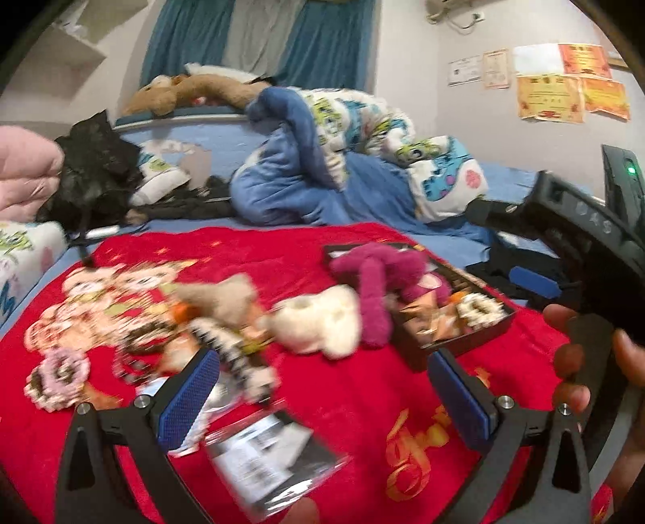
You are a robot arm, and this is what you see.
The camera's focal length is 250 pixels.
<question>The beige plush seen at (160, 97) is fixed in place; which horizontal direction should the white plush seen at (323, 323) be shifted to reach it?
A. left B. right</question>
<answer>A. left</answer>
<question>The beige plush seen at (160, 97): which way does the magenta plush seen at (383, 270) have to move to get there, right or left?
A. left B. right</question>
<answer>A. left</answer>
<question>Is the white plush seen at (323, 323) broader than 200 millimeters?
A. Yes B. No</question>
<answer>B. No</answer>
<question>Starting at the magenta plush seen at (383, 270) in the picture, would you move down or up to reach the beige plush seen at (160, 97)?
A. down B. up</question>
<answer>B. up</answer>
<question>From where the camera sits, is the beige plush seen at (160, 97) closer or farther than the magenta plush seen at (383, 270)?
A. farther B. closer</question>
<answer>A. farther</answer>
<question>Seen from the camera, does the white plush seen at (323, 323) have to move closer or farther to get over to the beige plush seen at (160, 97)?
A. farther B. closer</question>
<answer>A. farther</answer>
<question>Regarding the picture, is the beige plush seen at (160, 97) down or up from the white plush seen at (323, 323)?
A. up B. down</question>
<answer>A. up</answer>
